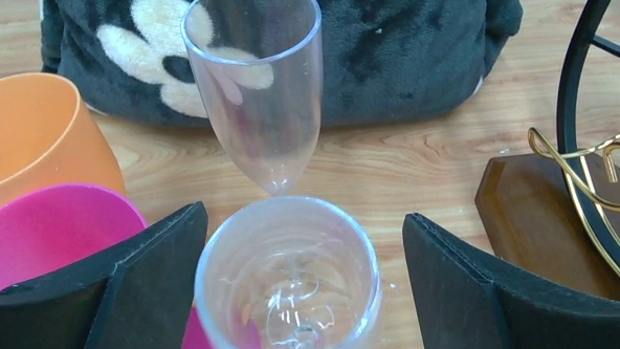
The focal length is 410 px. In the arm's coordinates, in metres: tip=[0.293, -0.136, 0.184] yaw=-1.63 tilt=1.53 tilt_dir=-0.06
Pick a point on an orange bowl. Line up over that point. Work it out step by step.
Orange bowl: at (31, 133)
Going straight down, the gripper lands at: (310, 345)
Offset right in the image ~ -0.158 m
Offset up in the image ~ 0.077 m
Image right, in the arm's axes = (cos(yaw), sin(yaw)) = (cos(-1.63), sin(-1.63)) = (-0.059, -0.998)
Image up, in the arm's axes = (-sin(yaw), cos(yaw)) = (0.998, -0.059)
Move = offset right * image right + offset up * image up = -0.158 * (-0.059, -0.998) + 0.077 * (0.998, -0.059) = (0.086, 0.153) m
Goal = tip + move = (0.293, -0.136) + (0.086, 0.153) = (0.379, 0.017) m
Distance to move = sqrt(0.086**2 + 0.153**2) = 0.176 m
Already lined up (within 0.02 m)? 0.176 >= 0.02, so no
